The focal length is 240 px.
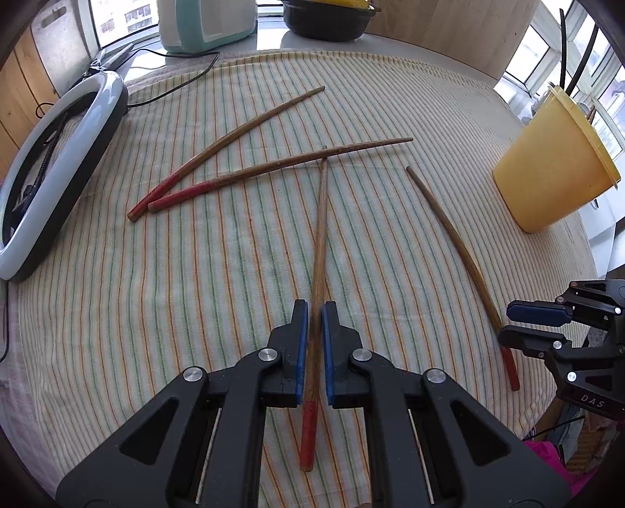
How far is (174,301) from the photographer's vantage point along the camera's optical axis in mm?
120

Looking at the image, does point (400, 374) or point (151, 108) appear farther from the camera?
point (151, 108)

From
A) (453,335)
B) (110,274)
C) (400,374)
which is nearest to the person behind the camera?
(400,374)

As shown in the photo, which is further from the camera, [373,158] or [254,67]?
[254,67]

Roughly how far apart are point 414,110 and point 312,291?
24.0 cm

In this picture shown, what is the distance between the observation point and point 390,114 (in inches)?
8.50

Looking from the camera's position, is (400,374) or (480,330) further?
(480,330)

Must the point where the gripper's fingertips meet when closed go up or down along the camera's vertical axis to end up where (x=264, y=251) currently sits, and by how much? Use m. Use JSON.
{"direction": "up", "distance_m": 0.032}

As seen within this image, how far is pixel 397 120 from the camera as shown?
0.702 feet

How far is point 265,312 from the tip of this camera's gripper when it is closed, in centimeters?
2.6

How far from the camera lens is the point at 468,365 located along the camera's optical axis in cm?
13.0

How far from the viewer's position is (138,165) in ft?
0.491

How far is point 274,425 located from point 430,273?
5.43 inches

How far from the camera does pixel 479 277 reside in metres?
0.153

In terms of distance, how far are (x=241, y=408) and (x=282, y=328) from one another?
44 mm

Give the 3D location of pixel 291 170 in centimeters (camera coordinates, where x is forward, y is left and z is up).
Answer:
(16.6, 1.6, 5.5)

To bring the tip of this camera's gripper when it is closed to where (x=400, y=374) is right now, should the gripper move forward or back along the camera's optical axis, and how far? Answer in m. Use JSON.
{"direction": "back", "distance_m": 0.059}

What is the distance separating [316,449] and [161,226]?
167 millimetres

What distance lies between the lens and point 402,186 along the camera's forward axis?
178 millimetres

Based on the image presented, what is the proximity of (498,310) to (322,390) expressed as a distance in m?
0.153

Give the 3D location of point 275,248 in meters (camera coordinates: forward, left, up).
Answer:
(0.142, 0.022, -0.001)

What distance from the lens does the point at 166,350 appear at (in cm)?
10.8

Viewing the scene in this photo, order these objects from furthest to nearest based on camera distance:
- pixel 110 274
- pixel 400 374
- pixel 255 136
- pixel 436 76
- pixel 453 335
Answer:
pixel 436 76 → pixel 255 136 → pixel 453 335 → pixel 110 274 → pixel 400 374

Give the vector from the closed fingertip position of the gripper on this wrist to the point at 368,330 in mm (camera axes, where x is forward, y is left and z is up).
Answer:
(2, -33, -13)

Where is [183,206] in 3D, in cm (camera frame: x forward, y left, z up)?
(14.3, 8.7, 2.7)

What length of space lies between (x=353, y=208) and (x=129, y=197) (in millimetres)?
166

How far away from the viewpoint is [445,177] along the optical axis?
19.2cm
